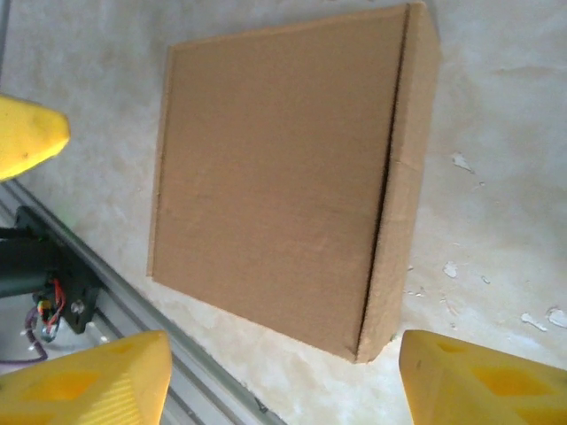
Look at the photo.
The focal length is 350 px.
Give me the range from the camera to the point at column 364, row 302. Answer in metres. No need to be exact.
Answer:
Around 0.15 m.
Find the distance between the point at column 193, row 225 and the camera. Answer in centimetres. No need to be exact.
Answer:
Around 21 cm.
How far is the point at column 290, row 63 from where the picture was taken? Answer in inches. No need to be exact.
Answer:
Around 7 in.
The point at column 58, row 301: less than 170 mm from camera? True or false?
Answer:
False.
